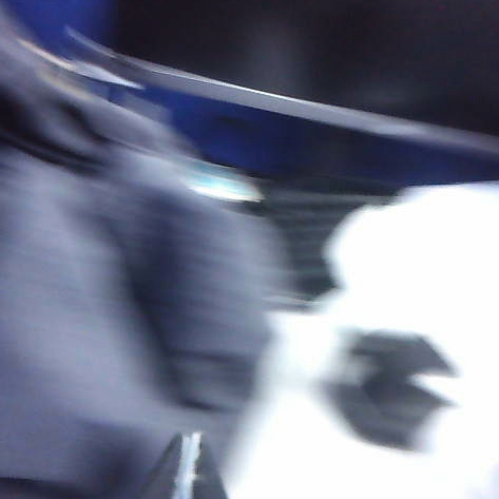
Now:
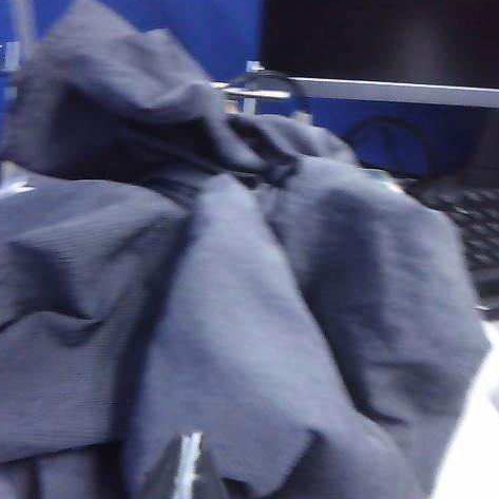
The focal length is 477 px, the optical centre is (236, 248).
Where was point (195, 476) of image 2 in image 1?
on the gripper
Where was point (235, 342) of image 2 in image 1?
[21, 336]
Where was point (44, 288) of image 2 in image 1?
out of view
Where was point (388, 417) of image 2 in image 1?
[188, 402]
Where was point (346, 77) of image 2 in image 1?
[188, 73]
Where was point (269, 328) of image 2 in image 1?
[60, 322]
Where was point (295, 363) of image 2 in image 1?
[84, 356]
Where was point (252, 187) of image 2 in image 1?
[72, 174]
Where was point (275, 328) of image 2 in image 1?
[67, 322]
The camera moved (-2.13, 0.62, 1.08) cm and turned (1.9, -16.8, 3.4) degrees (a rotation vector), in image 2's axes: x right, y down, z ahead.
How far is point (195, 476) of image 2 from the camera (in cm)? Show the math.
Match in image 1: it moves with the camera, so can't triangulate
Depth by eye ≈ 7.9 cm
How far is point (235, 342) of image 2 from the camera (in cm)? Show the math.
Match in image 1: (21, 336)
Lens distortion: small
With the camera's turn undone = (21, 336) rotated by (-1.9, 16.8, -3.4) degrees = (178, 353)
Shift in x = 178 - 235 = -57 px
Pixels from centre = 178 - 236 = -58 px
Depth = (focal length × move right - pixels from centre × move ahead) / shift = (477 × (-2.13) - (-58) × 1.08) / (-57) = (-1016.01 - (-62.64)) / (-57) = -953.37 / (-57) = 16.7 cm
